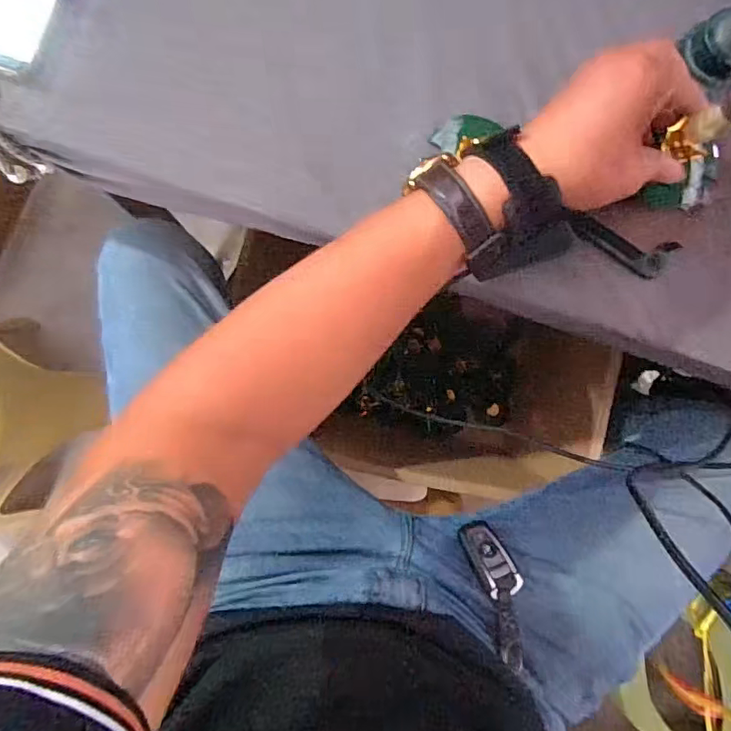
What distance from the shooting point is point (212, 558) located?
0.253 metres

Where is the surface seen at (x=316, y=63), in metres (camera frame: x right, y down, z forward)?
(-0.038, -0.236, 0.412)

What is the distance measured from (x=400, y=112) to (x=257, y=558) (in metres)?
0.392

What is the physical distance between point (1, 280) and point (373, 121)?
1.121 meters

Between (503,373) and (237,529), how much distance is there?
2.285 ft

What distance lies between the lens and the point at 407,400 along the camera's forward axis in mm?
1046

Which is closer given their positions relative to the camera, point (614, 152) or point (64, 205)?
point (614, 152)

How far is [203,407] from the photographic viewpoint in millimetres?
271

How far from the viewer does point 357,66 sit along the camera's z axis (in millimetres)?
413

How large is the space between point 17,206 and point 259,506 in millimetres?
1016

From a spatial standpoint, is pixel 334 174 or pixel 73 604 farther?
pixel 334 174

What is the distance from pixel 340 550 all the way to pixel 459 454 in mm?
577

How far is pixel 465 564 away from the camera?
1.773 ft

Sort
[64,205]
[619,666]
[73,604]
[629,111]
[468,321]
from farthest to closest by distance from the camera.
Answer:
[64,205], [468,321], [619,666], [629,111], [73,604]

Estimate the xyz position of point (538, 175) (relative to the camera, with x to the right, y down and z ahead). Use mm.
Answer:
(101, -110, 304)

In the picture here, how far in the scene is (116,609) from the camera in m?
0.202

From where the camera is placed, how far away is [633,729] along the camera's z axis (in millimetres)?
981

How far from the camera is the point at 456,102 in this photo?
0.416 metres

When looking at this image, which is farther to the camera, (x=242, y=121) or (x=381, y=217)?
(x=242, y=121)

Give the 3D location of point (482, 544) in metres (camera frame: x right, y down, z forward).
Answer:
(0.115, 0.173, 0.544)

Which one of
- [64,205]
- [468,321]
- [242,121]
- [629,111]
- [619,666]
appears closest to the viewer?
[629,111]

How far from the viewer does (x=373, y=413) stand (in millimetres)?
1025

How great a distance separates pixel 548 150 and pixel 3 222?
4.016 feet
